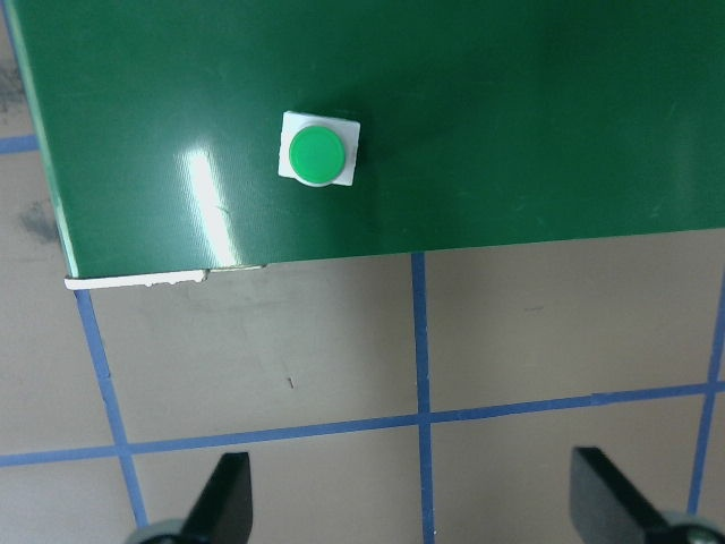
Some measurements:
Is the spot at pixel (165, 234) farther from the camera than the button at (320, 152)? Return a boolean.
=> True
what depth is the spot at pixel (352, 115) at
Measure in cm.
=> 28.5 centimetres.
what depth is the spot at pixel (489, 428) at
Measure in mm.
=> 433 millimetres.
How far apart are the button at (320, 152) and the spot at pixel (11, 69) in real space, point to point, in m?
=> 0.226 metres.
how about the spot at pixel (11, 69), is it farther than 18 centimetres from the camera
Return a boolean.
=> True
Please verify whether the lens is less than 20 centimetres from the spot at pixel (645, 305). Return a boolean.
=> False
